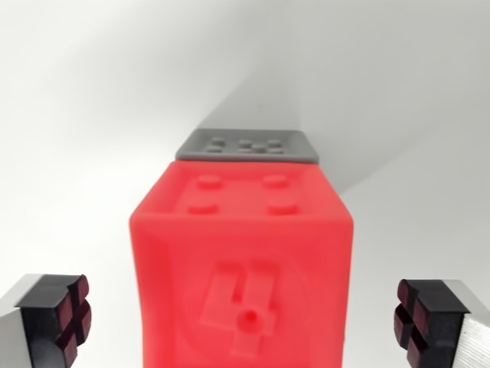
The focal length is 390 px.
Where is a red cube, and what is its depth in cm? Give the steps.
Pixel: (242, 245)
Endpoints: (136, 264), (349, 264)
Apparent size = 349 - 136 = 213 px
Physical size: about 5.3 cm
Depth = focal length * physical size / apparent size = 390 * 5.3 / 213 = 9.7 cm
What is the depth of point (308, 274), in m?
0.10
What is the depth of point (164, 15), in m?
0.18
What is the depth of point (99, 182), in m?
0.20
